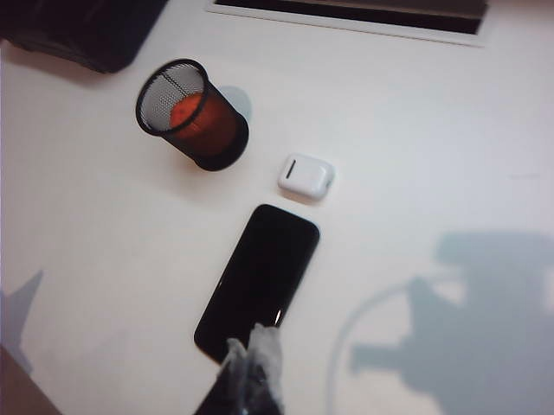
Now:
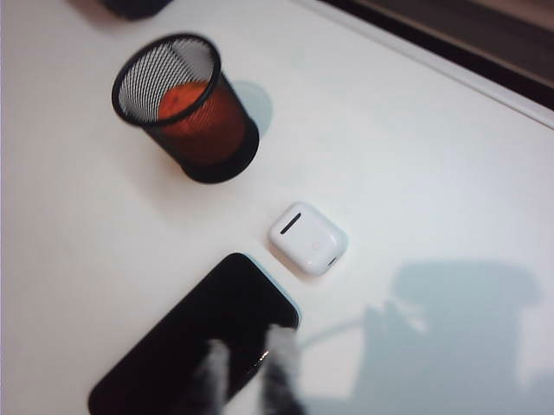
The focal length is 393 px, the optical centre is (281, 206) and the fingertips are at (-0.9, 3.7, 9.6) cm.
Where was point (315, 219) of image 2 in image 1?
[307, 160]
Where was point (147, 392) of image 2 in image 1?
[237, 314]
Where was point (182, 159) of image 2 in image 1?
[196, 155]
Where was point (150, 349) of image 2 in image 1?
[228, 288]
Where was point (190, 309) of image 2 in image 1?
[245, 252]
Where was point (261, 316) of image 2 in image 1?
[296, 239]
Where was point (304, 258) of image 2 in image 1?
[307, 187]
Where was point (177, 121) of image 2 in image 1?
[187, 125]
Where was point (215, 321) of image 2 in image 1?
[265, 253]
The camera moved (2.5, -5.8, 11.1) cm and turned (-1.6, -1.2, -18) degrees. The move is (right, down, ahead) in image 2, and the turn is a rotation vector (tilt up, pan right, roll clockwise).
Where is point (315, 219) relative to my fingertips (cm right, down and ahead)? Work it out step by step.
Match in image 1: (307, 160)
Lens distortion: small
With the camera's turn undone = (307, 160) rotated by (1.6, 1.2, 18) degrees = (330, 161)
Parallax in y = 161 - 219 = -58 px
Pixels from centre = 161 - 206 = -45 px
Depth = (focal length · move down - pixels from centre · move ahead) / parallax = (393 · (-5.8) - (-45) · 11.1) / (-58) = (-2279.4 - (-499.5)) / (-58) = -1779.9 / (-58) = 30.7 cm
Right of the camera = (x - centre x) · depth / focal length = (315 - 281) · 30.7 / 393 = 2.7 cm
Down from the camera = (y - centre y) · depth / focal length = (219 - 206) · 30.7 / 393 = 1.0 cm
Offset = (right, down, depth) - fingertips = (2.7, 1.0, 30.7) - (-0.9, 3.7, 9.6) = (3.6, -2.7, 21.1) cm
Is that point where the fingertips would close? no
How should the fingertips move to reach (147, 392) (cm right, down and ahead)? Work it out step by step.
Match in image 1: (237, 314)
Lens distortion: small
With the camera's turn undone = (237, 314) rotated by (1.6, 1.2, 18) degrees = (216, 285)
Parallax in y = 285 - 392 = -107 px
Pixels from centre = 285 - 206 = 79 px
Depth = (focal length · move down - pixels from centre · move ahead) / parallax = (393 · (-5.8) - 79 · 11.1) / (-107) = (-2279.4 - 876.9) / (-107) = -3156.3 / (-107) = 29.5 cm
Right of the camera = (x - centre x) · depth / focal length = (147 - 281) · 29.5 / 393 = -10.1 cm
Down from the camera = (y - centre y) · depth / focal length = (392 - 206) · 29.5 / 393 = 14.0 cm
Offset = (right, down, depth) - fingertips = (-10.1, 14.0, 29.5) - (-0.9, 3.7, 9.6) = (-9.2, 10.3, 19.9) cm
Is that point where the fingertips would close? no
